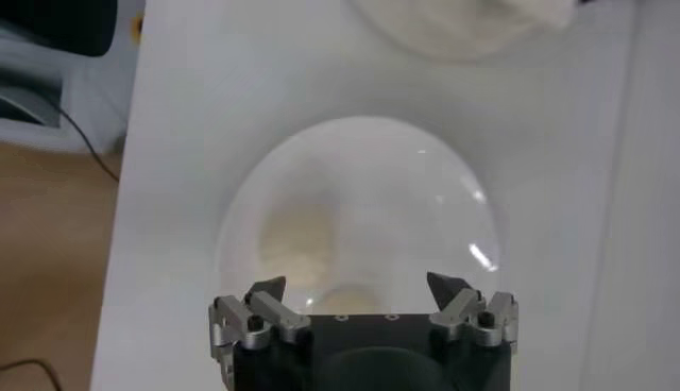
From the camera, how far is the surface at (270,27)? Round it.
0.36 metres
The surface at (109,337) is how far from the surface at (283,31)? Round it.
0.35 metres
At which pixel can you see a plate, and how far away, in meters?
(426,181), 0.40 metres
